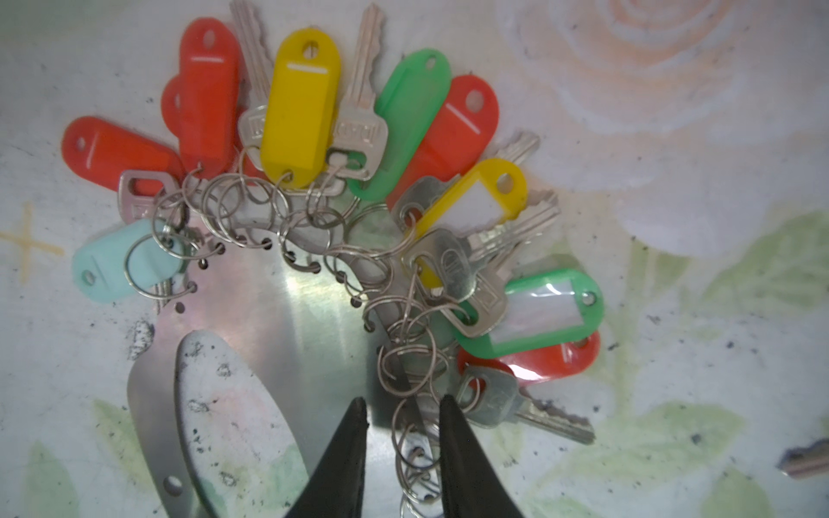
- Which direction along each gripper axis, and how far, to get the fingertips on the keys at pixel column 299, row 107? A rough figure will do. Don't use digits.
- left: three centimetres, up: eight centimetres and forward: four centimetres
